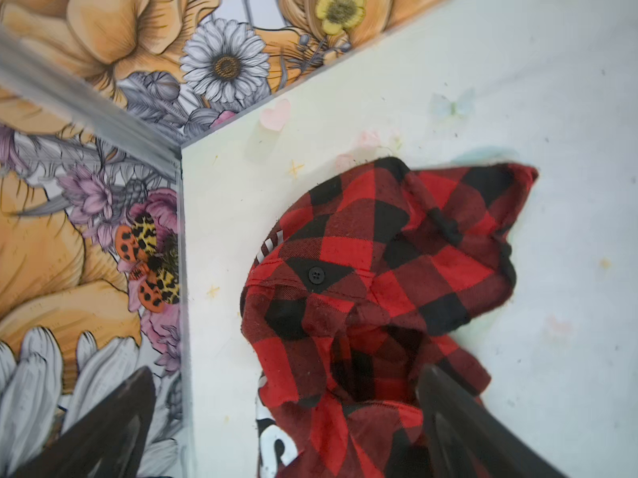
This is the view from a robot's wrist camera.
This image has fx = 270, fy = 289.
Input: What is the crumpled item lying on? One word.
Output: table
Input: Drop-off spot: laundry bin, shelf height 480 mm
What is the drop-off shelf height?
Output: 480 mm
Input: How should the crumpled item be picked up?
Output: pinch a fold and lift gently
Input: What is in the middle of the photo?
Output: crumpled red and black checked cloth
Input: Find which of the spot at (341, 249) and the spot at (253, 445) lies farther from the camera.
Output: spot at (253, 445)
